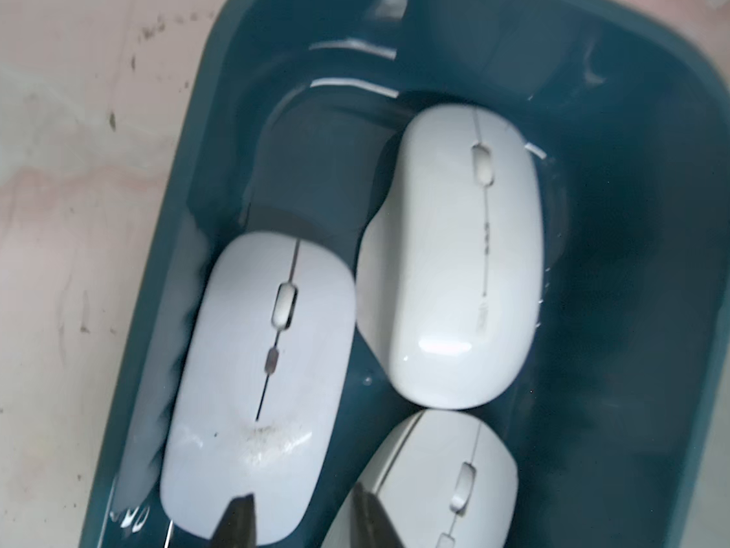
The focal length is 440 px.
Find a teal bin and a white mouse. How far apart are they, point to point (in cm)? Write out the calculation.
Teal bin: at (379, 21), depth ≈ 14.4 cm
White mouse: at (452, 256), depth ≈ 15.3 cm
Gap across the image ≈ 7.7 cm
Depth gap = 15.3 - 14.4 = 0.9 cm
Straight-line distance = sqrt(gap across the image^2 + depth gap^2) = sqrt(7.7^2 + 0.9^2) = 7.8 cm
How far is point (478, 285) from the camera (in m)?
0.154
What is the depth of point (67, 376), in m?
0.171
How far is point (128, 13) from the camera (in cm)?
16.9
